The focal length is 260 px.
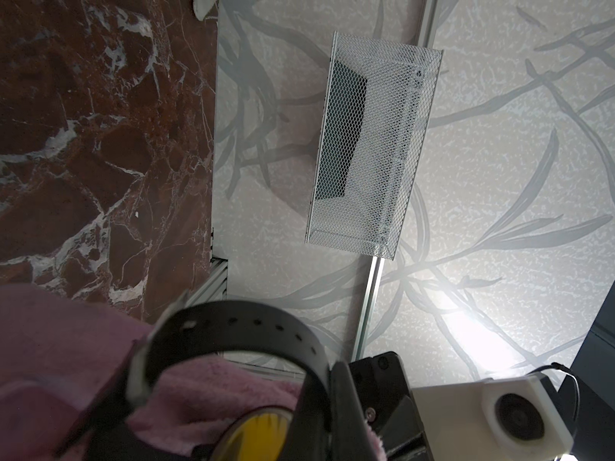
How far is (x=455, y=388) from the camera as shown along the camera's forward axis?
0.525 ft

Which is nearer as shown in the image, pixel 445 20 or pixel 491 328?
pixel 445 20

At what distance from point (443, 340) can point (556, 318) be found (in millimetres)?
281

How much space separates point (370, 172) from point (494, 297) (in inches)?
17.10

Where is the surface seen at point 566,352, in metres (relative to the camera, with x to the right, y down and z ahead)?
(0.679, 0.298, 0.619)

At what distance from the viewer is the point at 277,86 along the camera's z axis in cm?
54.8

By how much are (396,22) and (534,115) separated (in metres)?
0.338

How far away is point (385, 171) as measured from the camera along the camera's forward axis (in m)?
0.540

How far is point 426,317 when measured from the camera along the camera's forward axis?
646 mm

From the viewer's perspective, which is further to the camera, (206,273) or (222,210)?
(222,210)

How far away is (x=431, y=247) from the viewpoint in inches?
23.51

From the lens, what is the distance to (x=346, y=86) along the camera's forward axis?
0.441 metres

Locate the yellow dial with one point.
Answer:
(258, 432)

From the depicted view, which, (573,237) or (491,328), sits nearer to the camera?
(573,237)

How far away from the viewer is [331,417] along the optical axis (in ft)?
0.239

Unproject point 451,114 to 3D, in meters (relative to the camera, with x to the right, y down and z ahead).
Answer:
(0.303, -0.229, 0.519)

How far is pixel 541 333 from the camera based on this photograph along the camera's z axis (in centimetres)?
61.7

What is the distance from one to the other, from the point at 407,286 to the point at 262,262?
0.366 metres

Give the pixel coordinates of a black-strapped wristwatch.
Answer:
(237, 334)
